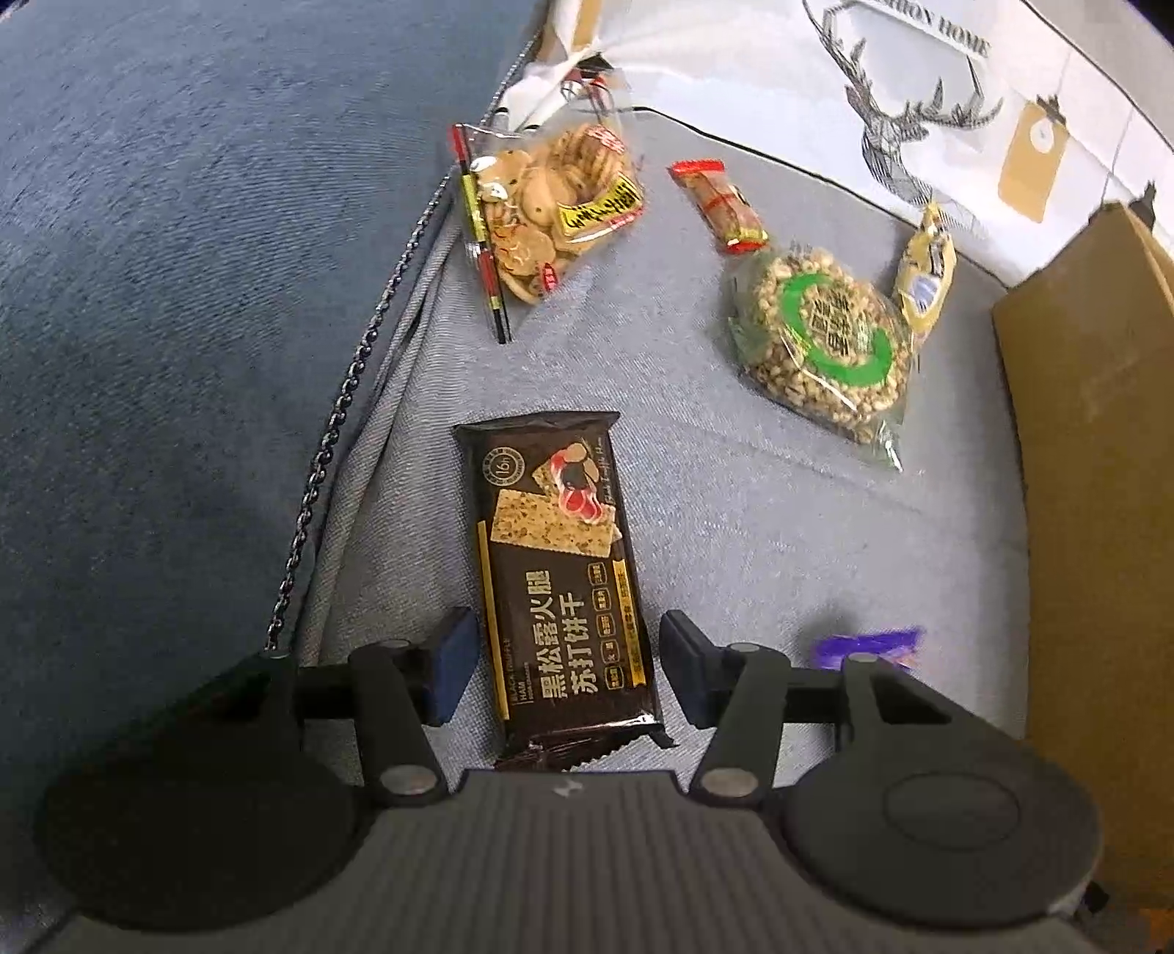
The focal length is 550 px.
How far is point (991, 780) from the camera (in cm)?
4.8
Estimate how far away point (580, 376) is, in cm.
20.4
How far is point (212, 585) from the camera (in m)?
0.093
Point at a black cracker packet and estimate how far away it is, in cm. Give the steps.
Pixel: (557, 587)
Edge pixels: (484, 598), (635, 576)
Size in the image = sqrt((635 - 484)^2 + (598 - 576)^2) = 153 px
Actual size ≈ 4.5 cm
Distance from the camera = focal length * actual size / size in the image = 550 * 4.5 / 153 = 16.2 cm
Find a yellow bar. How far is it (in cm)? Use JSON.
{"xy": [928, 271], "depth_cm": 23.1}
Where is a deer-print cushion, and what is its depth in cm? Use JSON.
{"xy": [916, 96], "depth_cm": 28.6}
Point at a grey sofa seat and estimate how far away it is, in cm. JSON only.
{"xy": [771, 529], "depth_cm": 19.2}
